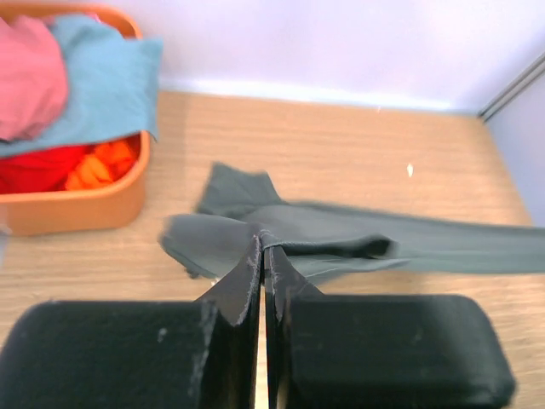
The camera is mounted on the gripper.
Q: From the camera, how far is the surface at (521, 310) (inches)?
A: 26.7 inches
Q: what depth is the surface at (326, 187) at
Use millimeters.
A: 713 millimeters
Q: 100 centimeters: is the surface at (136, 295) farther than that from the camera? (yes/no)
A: No
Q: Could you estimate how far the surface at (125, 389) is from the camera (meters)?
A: 0.029 meters
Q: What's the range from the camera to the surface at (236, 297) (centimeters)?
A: 8.3 centimeters
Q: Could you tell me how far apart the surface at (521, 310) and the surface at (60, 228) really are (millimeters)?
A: 879 millimeters
